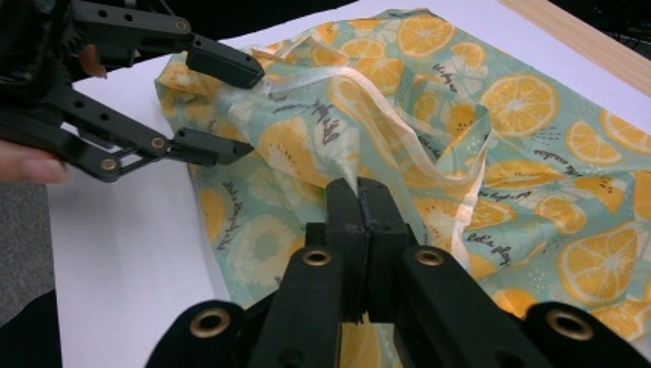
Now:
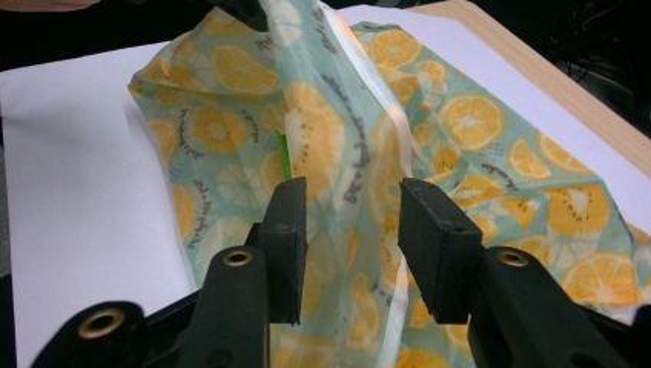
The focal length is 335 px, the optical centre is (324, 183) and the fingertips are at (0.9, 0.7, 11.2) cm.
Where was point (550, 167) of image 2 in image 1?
[620, 150]
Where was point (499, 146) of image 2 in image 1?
[554, 130]
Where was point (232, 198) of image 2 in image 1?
[264, 198]
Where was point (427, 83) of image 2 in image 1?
[464, 67]
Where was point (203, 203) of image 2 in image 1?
[234, 204]
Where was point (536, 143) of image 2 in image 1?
[600, 123]
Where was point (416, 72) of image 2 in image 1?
[451, 56]
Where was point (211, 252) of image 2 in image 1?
[243, 251]
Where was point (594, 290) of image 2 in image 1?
out of view
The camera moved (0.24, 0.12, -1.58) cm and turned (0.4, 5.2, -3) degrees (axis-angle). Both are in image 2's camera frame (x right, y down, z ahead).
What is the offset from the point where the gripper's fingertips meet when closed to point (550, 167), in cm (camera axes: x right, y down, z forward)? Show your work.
Match in image 1: (620, 150)
Lens distortion: small
Corrected for the turn = (620, 150) rotated by (-0.4, -5.2, 3) degrees = (571, 168)
Parallax in x = 571 - 550 = 21 px
Pixels from centre = 571 - 324 = 247 px
Depth = (focal length * move right - pixels from centre * move ahead) / parallax = (335 * 0.24 - 247 * (-1.58)) / 21 = (80.4 - (-390.26)) / 21 = 470.66 / 21 = 22.4 cm
Right of the camera = (x - centre x) * depth / focal length = (550 - 324) * 22.4 / 335 = 15.1 cm
Down from the camera = (y - centre y) * depth / focal length = (167 - 183) * 22.4 / 335 = -1.1 cm
From the fingertips = (right, down, depth) - fingertips = (15.1, -1.1, 22.4) - (0.9, 0.7, 11.2) = (14.2, -1.8, 11.2) cm
Would closing now pinch that exact spot? no
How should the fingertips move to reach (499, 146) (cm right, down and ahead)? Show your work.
Match in image 1: (554, 130)
Lens distortion: small
Corrected for the turn = (554, 130) rotated by (-0.4, -5.2, 3) degrees = (514, 146)
Parallax in x = 514 - 499 = 15 px
Pixels from centre = 514 - 324 = 190 px
Depth = (focal length * move right - pixels from centre * move ahead) / parallax = (335 * 0.24 - 190 * (-1.58)) / 15 = (80.4 - (-300.2)) / 15 = 380.6 / 15 = 25.4 cm
Right of the camera = (x - centre x) * depth / focal length = (499 - 324) * 25.4 / 335 = 13.3 cm
Down from the camera = (y - centre y) * depth / focal length = (146 - 183) * 25.4 / 335 = -2.8 cm
From the fingertips = (right, down, depth) - fingertips = (13.3, -2.8, 25.4) - (0.9, 0.7, 11.2) = (12.4, -3.5, 14.2) cm
Would closing now pinch that exact spot? no
